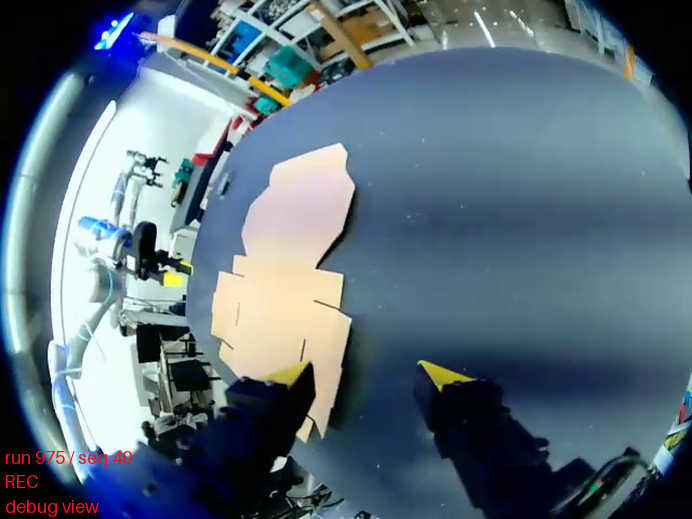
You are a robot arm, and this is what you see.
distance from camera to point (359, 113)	287 millimetres
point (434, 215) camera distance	198 millimetres
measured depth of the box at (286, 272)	302 millimetres
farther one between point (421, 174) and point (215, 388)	point (215, 388)
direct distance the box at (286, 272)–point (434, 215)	206 millimetres
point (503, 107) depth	163 millimetres
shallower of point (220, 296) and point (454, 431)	point (454, 431)
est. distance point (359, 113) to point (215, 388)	3039 millimetres
